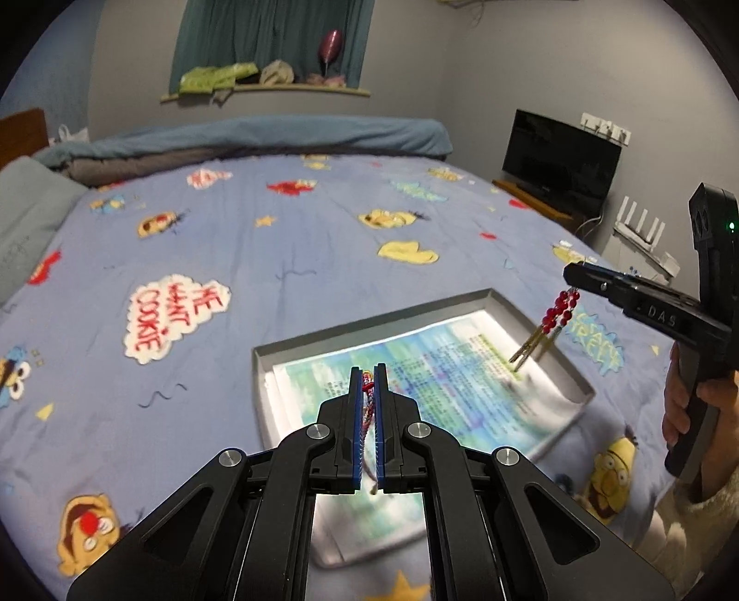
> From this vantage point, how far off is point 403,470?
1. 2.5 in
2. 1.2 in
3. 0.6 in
1. 2.5 in
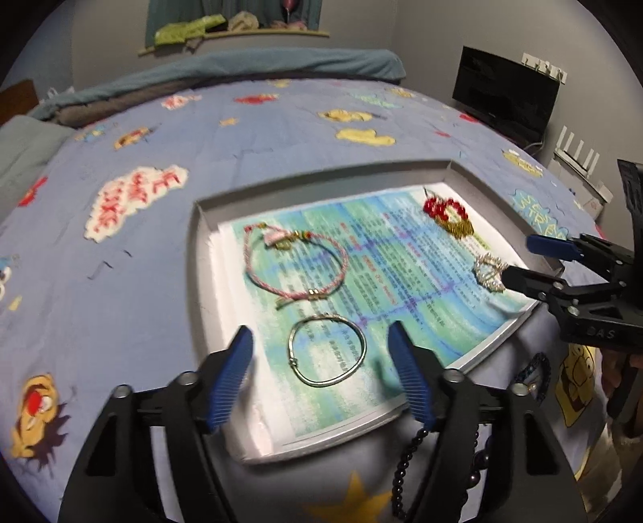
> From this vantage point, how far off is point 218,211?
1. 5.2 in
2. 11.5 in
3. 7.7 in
3. 7.7 in
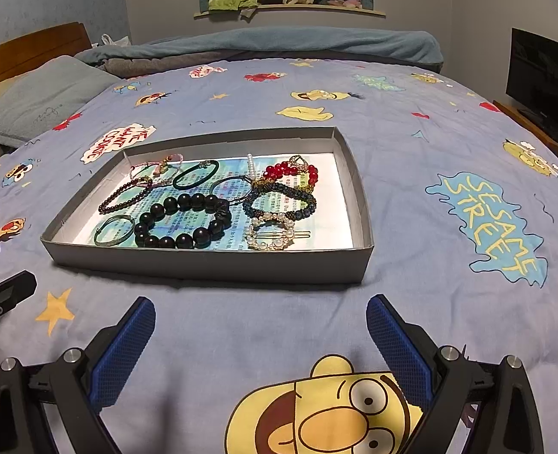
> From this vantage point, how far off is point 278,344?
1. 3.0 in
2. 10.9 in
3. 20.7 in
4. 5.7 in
4. 5.7 in
